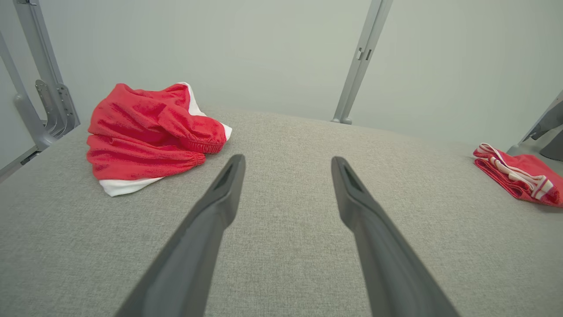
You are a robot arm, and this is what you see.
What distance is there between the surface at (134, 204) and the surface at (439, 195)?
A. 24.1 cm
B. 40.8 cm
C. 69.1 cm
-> B
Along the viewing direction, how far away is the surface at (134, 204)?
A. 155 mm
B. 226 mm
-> B
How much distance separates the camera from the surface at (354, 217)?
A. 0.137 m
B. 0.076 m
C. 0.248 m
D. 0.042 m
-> B
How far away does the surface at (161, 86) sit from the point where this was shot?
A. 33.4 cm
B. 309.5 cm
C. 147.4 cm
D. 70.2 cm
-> D
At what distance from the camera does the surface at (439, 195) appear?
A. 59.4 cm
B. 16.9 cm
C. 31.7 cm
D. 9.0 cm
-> C
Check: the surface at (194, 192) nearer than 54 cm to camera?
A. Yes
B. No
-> A
